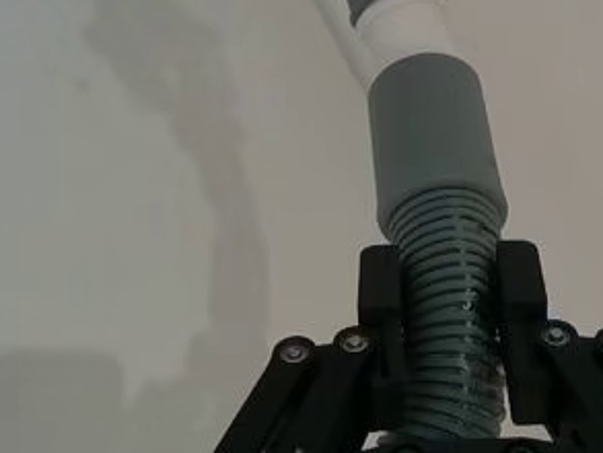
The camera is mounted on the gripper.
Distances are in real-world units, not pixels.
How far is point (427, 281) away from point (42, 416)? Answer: Approximately 18.2 centimeters.
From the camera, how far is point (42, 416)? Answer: Approximately 30.0 centimeters.
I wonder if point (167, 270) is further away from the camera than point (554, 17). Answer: No.
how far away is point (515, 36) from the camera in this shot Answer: Approximately 47.7 centimeters.
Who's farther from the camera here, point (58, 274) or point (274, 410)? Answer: Point (58, 274).
